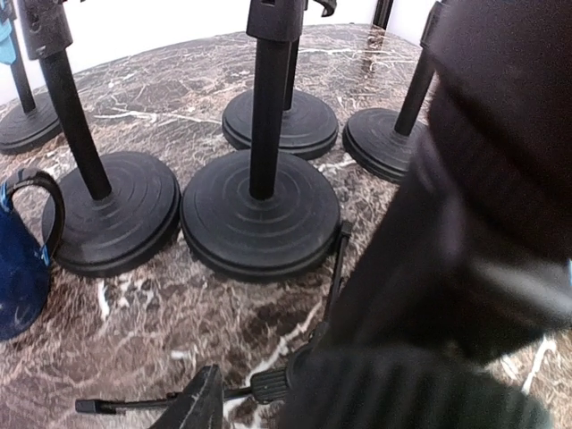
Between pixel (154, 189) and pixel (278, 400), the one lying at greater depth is pixel (154, 189).
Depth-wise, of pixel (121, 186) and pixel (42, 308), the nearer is pixel (42, 308).
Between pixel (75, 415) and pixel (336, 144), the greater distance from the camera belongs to pixel (336, 144).
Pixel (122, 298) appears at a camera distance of 168 millimetres.
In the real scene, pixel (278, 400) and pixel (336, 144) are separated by 224 millimetres, point to point.
